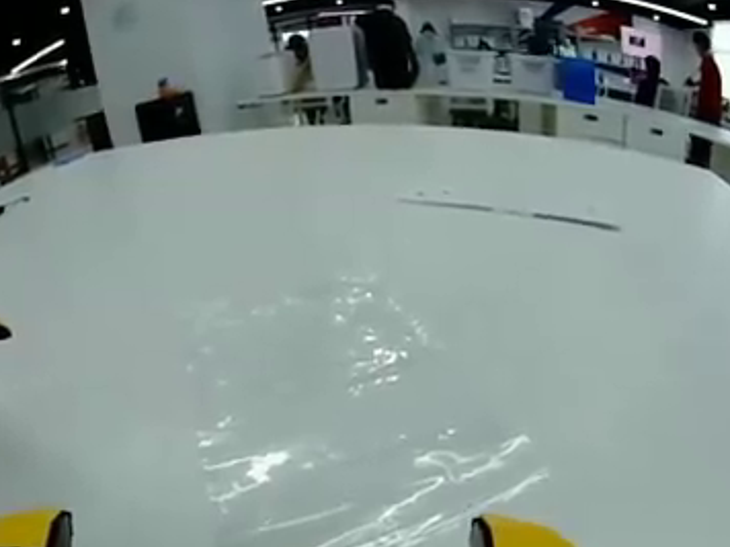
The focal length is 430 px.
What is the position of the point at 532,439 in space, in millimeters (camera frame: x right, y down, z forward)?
(98, 89, 217)

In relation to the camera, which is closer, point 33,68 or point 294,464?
point 294,464

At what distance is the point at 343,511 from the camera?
0.182 m

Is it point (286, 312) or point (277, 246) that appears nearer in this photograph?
point (286, 312)

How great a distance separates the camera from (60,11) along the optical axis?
351.1cm

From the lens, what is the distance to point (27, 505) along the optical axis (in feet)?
0.524

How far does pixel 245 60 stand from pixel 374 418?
3009 mm

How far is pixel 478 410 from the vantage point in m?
0.239

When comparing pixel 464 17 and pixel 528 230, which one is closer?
pixel 528 230

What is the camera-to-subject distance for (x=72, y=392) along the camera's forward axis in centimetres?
24.9

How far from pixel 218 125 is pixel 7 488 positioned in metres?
2.744

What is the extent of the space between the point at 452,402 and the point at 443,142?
773 millimetres

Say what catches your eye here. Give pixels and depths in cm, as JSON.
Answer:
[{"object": "bag", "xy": [349, 431], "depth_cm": 22.8}]

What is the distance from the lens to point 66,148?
4509 mm

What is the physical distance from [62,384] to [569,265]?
0.460 m

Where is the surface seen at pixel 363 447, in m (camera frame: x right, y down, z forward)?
(0.002, 0.092, 0.218)

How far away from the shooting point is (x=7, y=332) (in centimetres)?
20.9

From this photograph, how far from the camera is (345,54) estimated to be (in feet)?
7.371
